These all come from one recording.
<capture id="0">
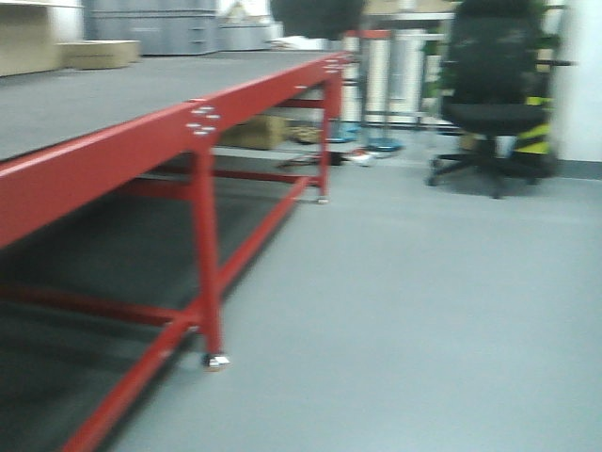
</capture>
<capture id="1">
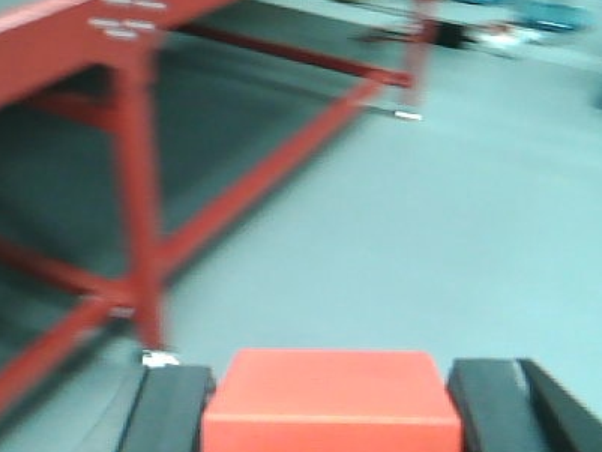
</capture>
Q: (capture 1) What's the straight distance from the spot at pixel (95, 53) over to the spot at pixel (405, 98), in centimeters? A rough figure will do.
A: 158
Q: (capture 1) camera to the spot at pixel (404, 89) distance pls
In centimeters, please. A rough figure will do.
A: 247
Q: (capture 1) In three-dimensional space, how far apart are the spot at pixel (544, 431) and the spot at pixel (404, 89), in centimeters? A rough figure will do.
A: 244
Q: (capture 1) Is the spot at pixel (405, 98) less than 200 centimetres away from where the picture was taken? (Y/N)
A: N
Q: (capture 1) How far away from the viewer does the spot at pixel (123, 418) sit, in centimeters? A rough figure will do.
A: 10
